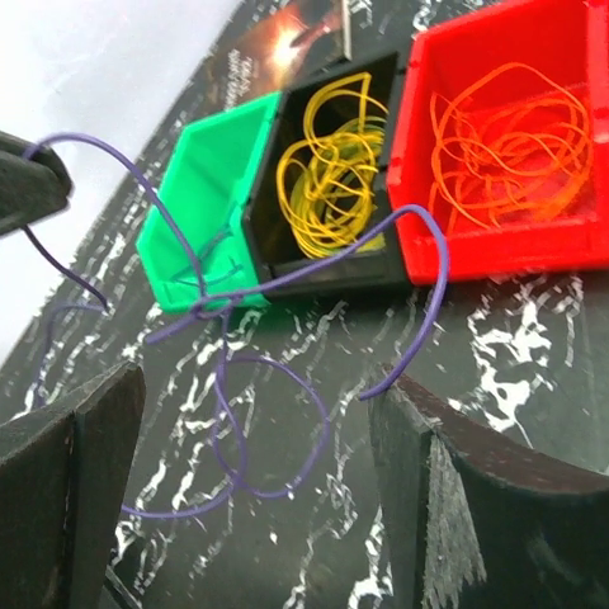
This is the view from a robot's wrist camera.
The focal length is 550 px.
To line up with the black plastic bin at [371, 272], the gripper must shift right.
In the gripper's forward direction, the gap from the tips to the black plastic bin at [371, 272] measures 175 mm.
